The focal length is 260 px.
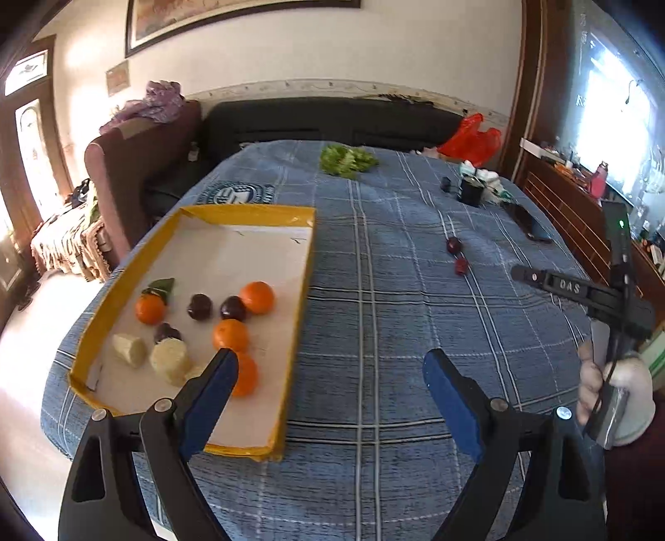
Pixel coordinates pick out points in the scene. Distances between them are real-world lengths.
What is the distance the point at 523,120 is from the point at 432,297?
1.694 meters

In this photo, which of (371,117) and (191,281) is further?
(371,117)

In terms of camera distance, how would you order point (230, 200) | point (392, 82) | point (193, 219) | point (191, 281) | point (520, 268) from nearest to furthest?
point (520, 268)
point (191, 281)
point (193, 219)
point (230, 200)
point (392, 82)

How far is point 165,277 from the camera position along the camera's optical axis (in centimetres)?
28.4

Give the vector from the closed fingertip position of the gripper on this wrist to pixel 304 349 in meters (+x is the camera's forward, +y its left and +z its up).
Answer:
(0.106, 0.025, -0.031)

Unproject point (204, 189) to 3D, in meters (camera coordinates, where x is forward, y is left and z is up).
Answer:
(0.459, 0.263, 0.186)

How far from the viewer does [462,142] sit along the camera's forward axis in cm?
103.1

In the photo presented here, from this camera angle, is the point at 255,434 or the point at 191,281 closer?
the point at 255,434

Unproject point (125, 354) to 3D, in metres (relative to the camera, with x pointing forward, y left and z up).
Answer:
(0.179, 0.198, -0.071)

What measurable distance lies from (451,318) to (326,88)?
1.702 meters

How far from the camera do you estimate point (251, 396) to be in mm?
194

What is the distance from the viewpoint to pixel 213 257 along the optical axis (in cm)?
32.0

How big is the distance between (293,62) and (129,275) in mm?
1731

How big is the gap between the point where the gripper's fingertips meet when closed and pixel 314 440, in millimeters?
102

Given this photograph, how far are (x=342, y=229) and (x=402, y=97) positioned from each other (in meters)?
1.543

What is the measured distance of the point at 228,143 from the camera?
1.367 meters

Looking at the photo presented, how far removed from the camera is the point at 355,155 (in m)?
0.558

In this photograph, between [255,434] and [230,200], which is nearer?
[255,434]

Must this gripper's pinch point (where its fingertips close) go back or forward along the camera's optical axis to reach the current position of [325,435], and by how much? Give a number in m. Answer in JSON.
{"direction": "forward", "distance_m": 0.047}

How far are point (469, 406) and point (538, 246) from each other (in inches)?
19.91

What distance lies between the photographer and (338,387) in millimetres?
210

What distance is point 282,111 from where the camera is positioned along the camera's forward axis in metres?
1.303

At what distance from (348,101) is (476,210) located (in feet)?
4.189

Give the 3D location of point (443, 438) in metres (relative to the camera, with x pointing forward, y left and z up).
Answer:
(0.171, -0.094, -0.134)

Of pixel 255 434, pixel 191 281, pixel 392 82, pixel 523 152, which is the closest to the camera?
pixel 255 434

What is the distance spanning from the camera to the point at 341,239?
36.4 centimetres

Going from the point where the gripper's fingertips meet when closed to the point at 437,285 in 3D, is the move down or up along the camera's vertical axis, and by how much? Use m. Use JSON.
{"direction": "up", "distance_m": 0.028}
